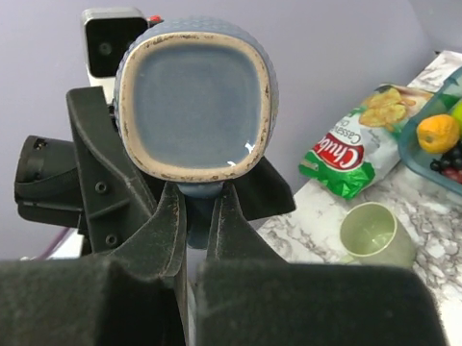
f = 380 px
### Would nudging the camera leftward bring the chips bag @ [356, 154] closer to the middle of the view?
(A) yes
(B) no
(B) no

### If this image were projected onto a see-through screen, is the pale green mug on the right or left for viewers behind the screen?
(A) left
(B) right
(A) left

